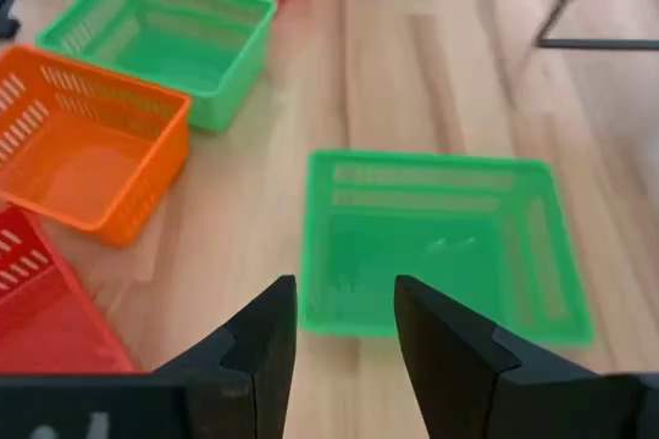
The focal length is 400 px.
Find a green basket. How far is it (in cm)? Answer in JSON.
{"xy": [450, 220], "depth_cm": 28.5}
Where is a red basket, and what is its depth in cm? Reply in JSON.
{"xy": [14, 317], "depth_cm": 24.9}
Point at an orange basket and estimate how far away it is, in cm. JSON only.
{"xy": [60, 134], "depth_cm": 31.3}
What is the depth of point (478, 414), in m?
0.065
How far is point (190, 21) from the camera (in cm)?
34.7
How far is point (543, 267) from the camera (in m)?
0.239
